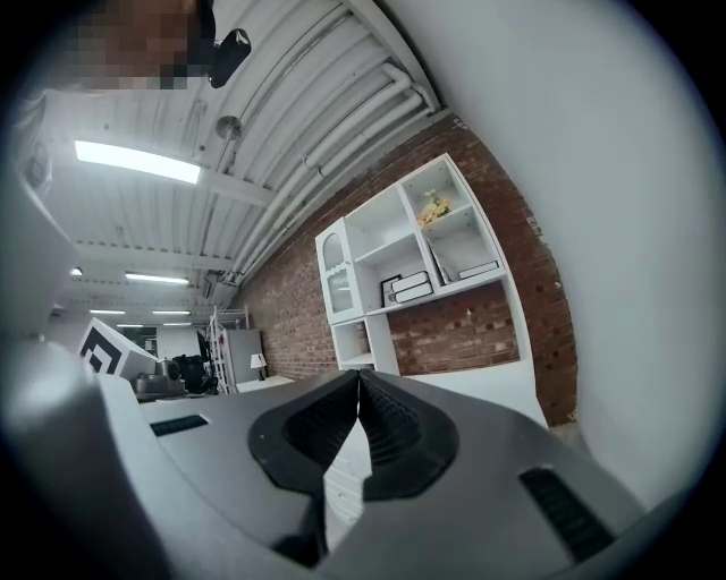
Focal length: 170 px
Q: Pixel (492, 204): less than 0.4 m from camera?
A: No
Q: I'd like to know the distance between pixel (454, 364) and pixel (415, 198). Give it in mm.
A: Roughly 1005 mm
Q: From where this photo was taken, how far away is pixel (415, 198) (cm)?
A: Roughly 94.7 cm
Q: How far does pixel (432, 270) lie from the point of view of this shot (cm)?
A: Roughly 71.5 cm
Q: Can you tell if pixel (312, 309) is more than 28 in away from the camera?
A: Yes
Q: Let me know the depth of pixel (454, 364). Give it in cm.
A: Roughly 87.7 cm
